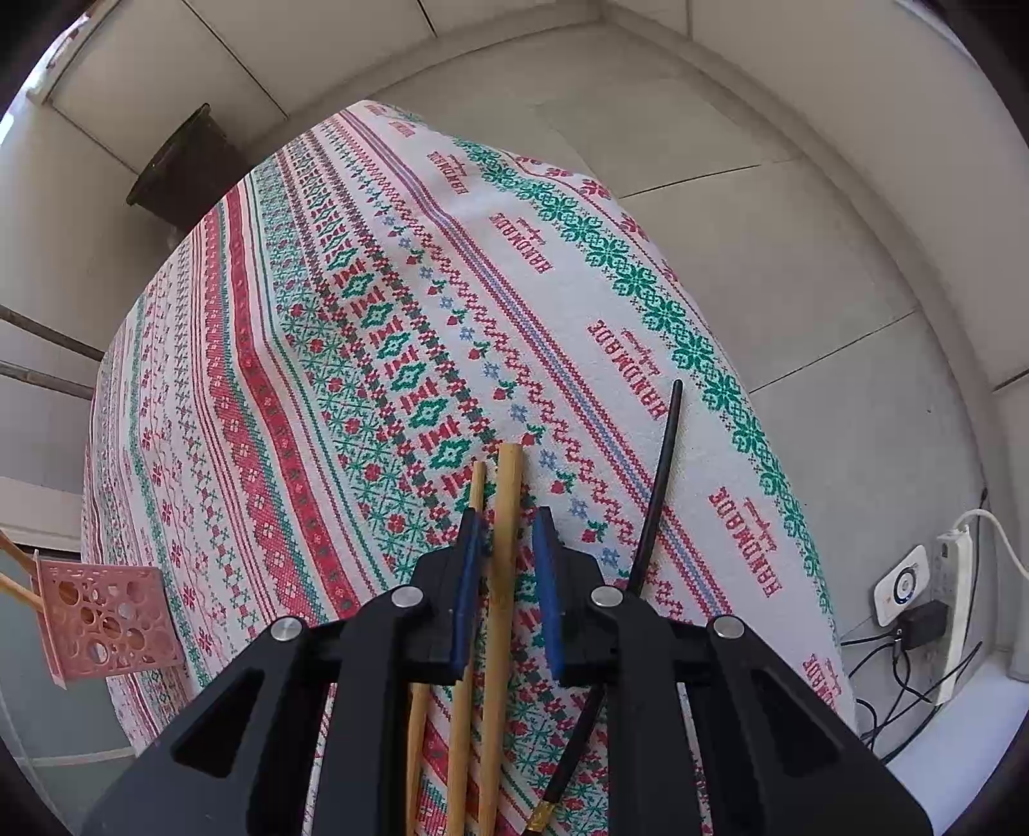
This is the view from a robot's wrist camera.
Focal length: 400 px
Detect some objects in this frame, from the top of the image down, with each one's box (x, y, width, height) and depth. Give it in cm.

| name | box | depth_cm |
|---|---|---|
| patterned tablecloth | [84, 102, 769, 730] | 16.2 |
| wooden stick | [478, 443, 44, 393] | 12.3 |

